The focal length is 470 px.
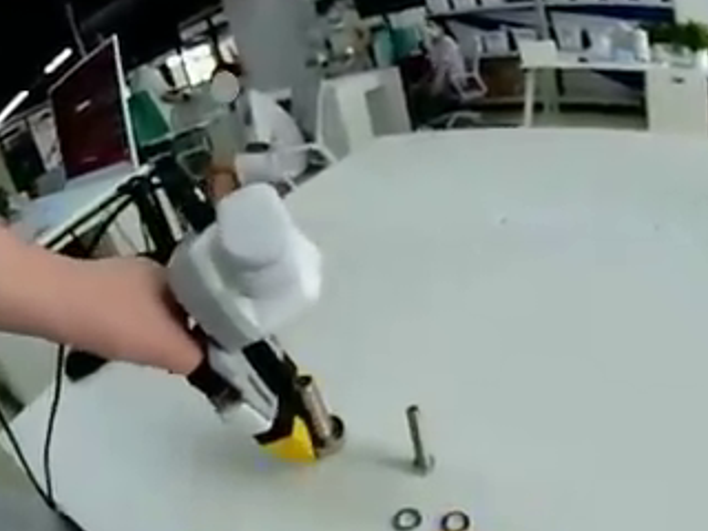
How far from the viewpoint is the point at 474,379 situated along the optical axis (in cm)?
38.1

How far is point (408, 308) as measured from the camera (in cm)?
50.0

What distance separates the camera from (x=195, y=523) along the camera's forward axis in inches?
11.82

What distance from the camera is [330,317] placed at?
51.9 centimetres

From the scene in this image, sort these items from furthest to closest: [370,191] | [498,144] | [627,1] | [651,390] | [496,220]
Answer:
[627,1] > [498,144] > [370,191] > [496,220] > [651,390]

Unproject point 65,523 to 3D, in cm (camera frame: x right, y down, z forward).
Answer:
(-26.2, 22.6, 31.7)

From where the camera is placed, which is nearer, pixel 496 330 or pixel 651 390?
pixel 651 390

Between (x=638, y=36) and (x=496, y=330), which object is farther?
(x=638, y=36)

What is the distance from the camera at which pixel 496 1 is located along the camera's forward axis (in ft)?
15.593

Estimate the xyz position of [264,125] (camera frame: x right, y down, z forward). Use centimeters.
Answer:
(-50.0, -82.8, 260.9)

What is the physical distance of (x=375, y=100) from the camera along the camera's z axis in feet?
13.570

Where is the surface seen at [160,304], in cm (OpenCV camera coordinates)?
(-11.0, 2.0, 25.0)

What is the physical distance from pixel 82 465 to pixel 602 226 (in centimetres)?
68.8

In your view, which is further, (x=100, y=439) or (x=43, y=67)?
(x=43, y=67)

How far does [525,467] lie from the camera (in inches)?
11.29

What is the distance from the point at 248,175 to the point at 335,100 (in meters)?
1.303

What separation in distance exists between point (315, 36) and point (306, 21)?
243 millimetres

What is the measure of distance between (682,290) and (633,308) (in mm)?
75

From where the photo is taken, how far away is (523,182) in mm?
770

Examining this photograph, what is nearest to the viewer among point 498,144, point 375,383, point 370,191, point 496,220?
point 375,383

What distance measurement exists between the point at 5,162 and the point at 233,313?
5712 millimetres

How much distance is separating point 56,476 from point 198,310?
1.031 feet

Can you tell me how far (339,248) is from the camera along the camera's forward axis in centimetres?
68.1
